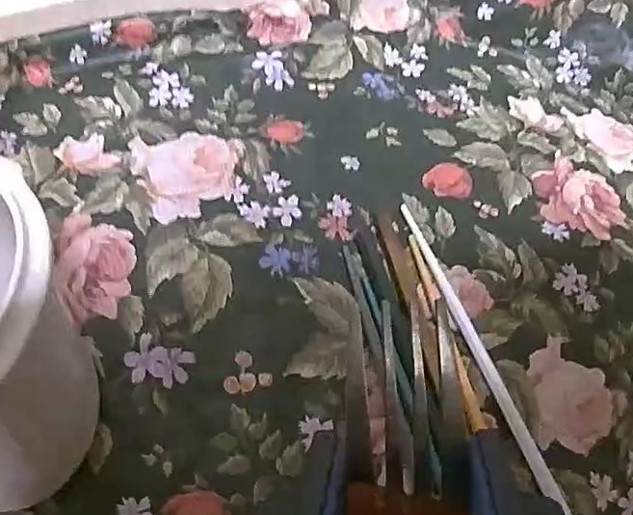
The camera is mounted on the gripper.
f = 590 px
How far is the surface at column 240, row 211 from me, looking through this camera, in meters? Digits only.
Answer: 0.275
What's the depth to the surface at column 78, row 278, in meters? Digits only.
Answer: 0.245
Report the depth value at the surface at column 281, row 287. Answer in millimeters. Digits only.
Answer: 253
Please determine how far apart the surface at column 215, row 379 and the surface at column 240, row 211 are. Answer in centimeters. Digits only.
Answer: 8.4
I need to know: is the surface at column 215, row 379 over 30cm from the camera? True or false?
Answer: false
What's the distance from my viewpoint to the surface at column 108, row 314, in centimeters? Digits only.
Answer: 23.5
